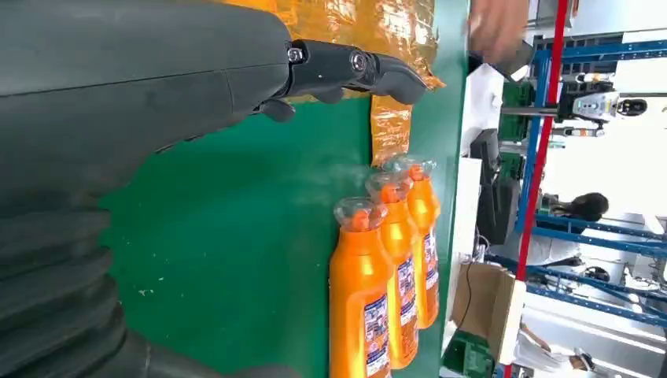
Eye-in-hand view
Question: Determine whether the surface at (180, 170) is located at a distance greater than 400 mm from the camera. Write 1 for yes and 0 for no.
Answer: 0

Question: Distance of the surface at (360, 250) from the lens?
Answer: Approx. 401 mm

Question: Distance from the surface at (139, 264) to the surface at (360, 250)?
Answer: Approx. 239 mm

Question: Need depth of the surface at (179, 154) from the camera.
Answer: Approx. 238 mm

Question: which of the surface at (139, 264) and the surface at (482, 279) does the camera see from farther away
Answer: The surface at (482, 279)

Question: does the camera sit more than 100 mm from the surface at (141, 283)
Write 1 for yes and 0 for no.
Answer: 1

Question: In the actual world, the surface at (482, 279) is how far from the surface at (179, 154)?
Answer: Approx. 1039 mm

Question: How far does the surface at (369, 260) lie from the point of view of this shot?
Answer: Approx. 403 mm

